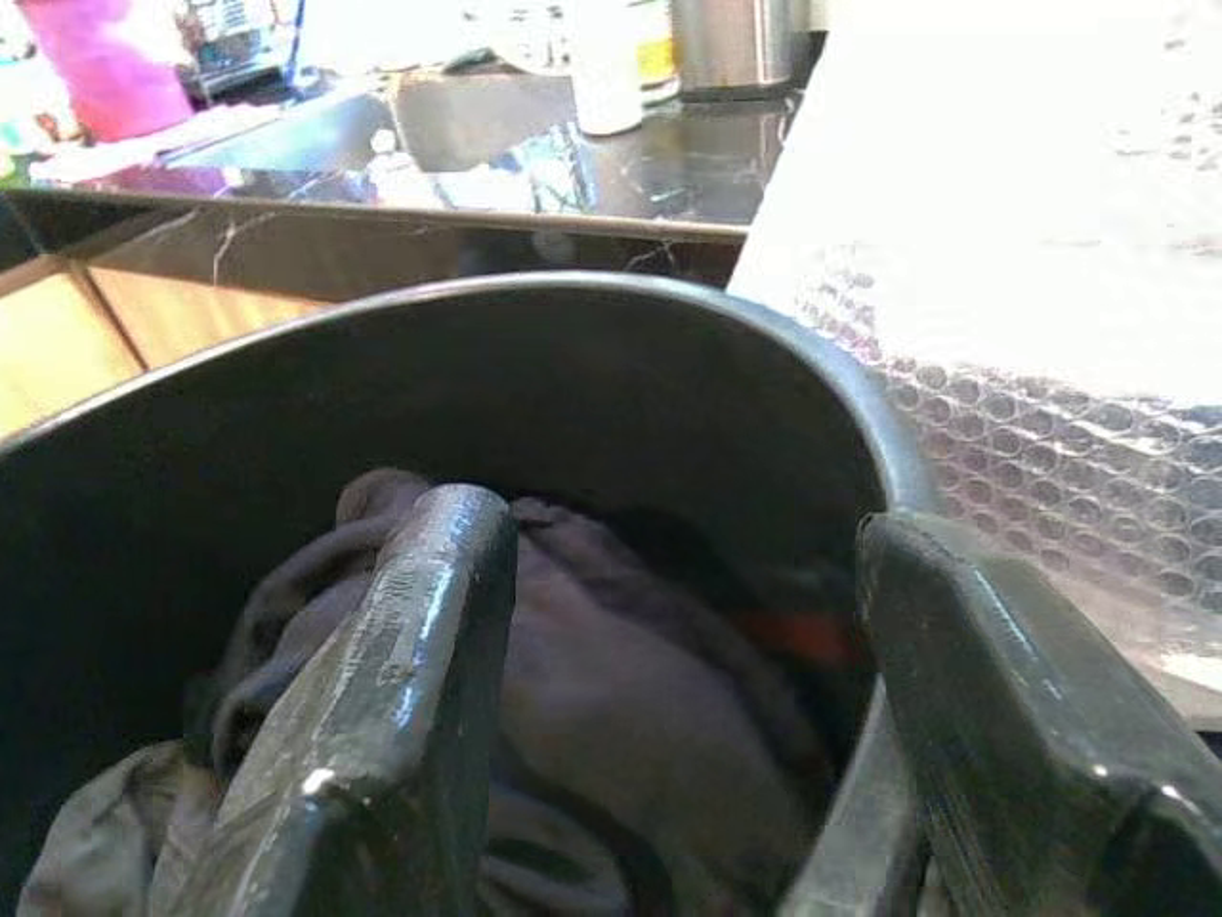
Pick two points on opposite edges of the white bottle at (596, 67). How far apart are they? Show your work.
Physical span: about 5.7 cm
Edges: (572, 71), (636, 63)
Span in the image = sqrt((636 - 572)^2 + (71 - 63)^2) = 64 px
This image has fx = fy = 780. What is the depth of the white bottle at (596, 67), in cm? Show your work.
Depth = focal length * physical span / span in the image = 780 * 5.7 / 64 = 69.5 cm
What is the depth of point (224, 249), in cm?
86.1
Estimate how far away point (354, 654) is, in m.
0.07
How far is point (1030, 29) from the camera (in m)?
0.19
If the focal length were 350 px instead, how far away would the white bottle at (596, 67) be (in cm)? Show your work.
Depth = focal length * physical span / span in the image = 350 * 5.7 / 64 = 31.2 cm
